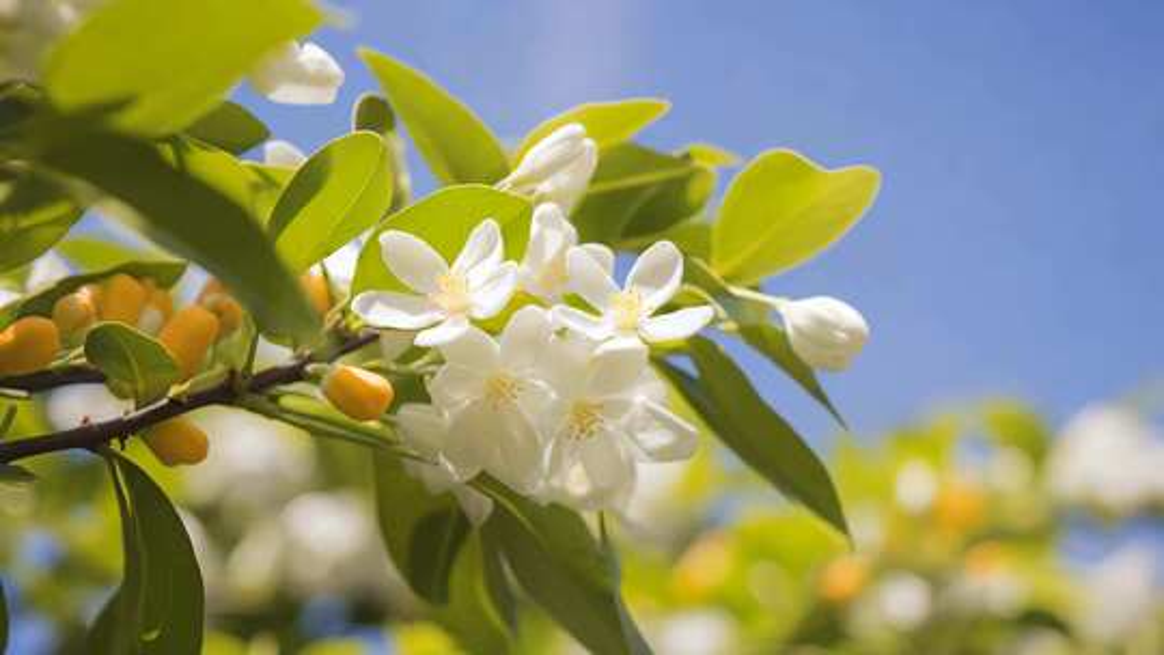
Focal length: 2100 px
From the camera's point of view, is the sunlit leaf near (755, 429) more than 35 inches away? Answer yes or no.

No.

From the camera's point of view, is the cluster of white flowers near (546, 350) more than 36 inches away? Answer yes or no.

No.

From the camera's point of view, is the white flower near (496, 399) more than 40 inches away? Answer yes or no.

No.

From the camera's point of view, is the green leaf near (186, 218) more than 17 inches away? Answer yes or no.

No.

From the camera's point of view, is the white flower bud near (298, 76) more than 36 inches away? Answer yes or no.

No.

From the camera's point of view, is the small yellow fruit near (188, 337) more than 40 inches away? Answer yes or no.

No.

